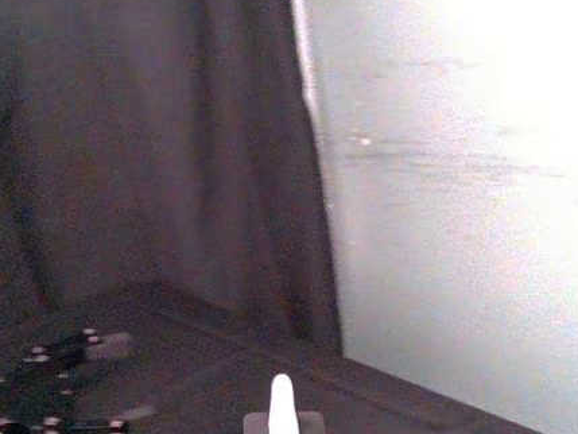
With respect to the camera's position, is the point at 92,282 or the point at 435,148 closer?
the point at 435,148

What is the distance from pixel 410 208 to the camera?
0.825 meters

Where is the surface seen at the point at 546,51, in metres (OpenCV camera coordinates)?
(0.294, -0.190, 0.635)

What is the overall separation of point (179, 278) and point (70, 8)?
44.4cm

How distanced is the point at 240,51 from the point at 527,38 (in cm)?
40.5

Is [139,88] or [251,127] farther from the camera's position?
[251,127]

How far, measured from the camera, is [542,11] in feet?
2.056

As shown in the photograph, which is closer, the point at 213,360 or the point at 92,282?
the point at 213,360

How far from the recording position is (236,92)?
0.846 metres

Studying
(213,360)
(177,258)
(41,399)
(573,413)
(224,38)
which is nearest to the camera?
(41,399)

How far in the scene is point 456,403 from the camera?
0.483 m

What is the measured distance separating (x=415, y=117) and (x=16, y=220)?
0.594 m

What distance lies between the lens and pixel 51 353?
0.389m

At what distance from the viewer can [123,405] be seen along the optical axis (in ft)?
1.770

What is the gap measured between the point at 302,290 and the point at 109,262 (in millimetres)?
334

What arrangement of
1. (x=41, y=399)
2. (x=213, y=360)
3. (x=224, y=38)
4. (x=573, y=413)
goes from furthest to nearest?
(x=224, y=38) → (x=573, y=413) → (x=213, y=360) → (x=41, y=399)

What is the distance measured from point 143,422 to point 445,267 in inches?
19.72

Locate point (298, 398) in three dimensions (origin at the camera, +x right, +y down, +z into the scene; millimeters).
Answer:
(9, 178, 518)

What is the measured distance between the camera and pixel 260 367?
57.9cm

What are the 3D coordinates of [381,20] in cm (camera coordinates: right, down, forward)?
(13.0, -27.7, 76.7)

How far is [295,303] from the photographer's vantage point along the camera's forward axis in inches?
37.37

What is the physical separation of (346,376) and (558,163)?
0.368 metres

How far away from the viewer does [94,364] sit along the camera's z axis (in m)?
0.625
